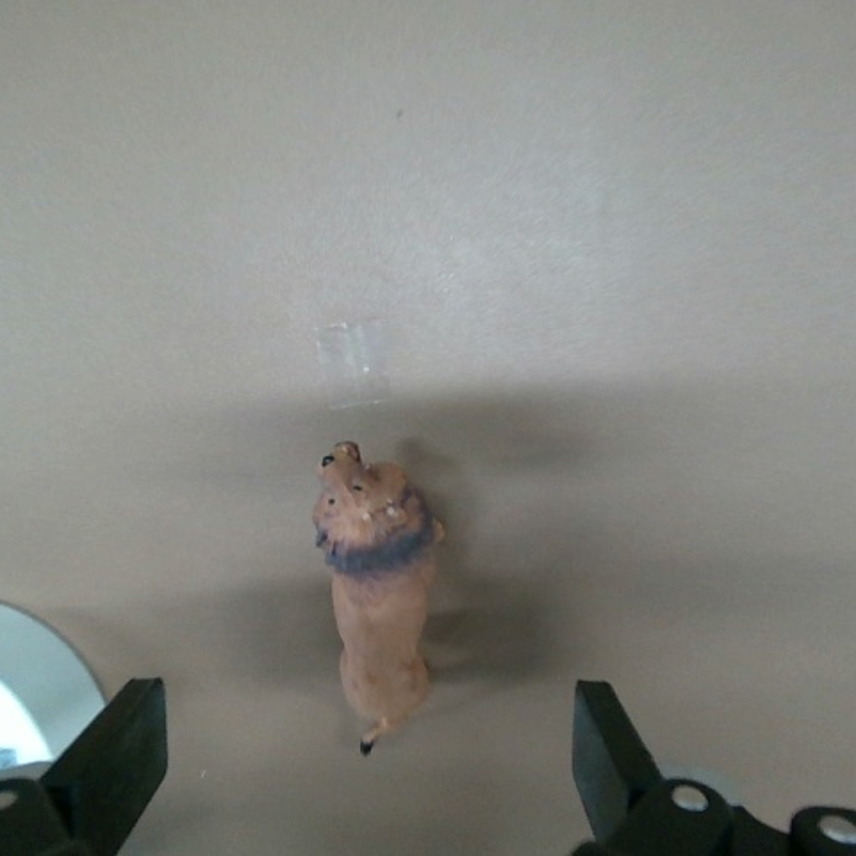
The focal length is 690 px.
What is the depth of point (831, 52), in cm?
21.8
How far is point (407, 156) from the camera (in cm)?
23.4
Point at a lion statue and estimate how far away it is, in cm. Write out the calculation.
Location: (375, 598)
Edges: (332, 600), (433, 582)
Size in pixels = sqrt((433 - 332)^2 + (600 - 582)^2) = 103 px
Actual size: about 3.2 cm
Depth = focal length * actual size / size in pixels = 690 * 3.2 / 103 = 21.4 cm
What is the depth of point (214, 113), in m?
0.237
